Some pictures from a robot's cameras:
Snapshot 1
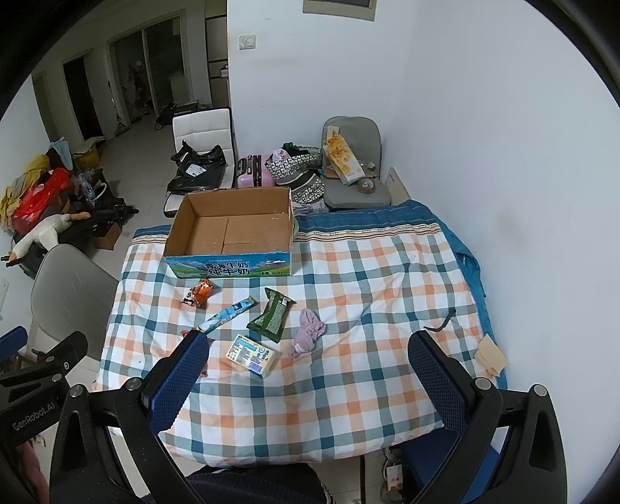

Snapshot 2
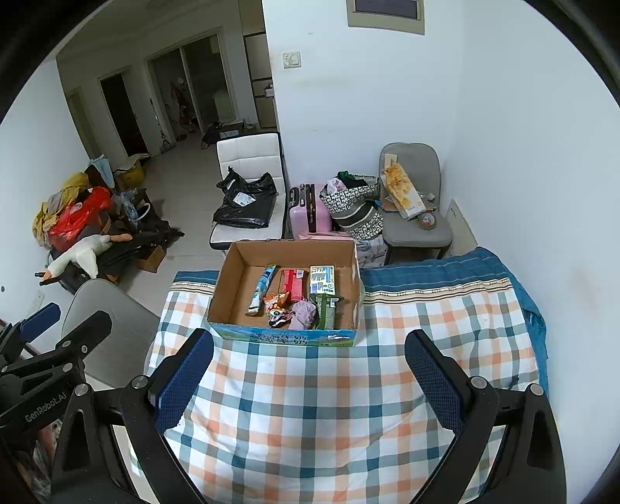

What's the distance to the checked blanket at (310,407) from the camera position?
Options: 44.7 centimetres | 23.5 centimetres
44.7 centimetres
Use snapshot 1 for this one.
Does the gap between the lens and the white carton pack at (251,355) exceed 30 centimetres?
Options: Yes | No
Yes
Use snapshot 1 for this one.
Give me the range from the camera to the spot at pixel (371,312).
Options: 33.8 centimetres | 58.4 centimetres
58.4 centimetres
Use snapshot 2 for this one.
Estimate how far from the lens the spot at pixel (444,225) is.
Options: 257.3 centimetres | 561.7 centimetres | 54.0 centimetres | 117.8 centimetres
117.8 centimetres
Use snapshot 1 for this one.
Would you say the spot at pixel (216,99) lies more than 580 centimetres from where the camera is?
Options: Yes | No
No
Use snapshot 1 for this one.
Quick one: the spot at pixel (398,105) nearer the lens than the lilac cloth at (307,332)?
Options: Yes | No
No
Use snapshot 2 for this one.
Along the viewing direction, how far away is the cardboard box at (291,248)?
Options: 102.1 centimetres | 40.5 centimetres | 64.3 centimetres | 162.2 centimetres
64.3 centimetres
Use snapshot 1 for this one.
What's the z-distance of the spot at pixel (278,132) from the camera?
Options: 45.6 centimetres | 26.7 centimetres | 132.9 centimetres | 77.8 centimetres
132.9 centimetres
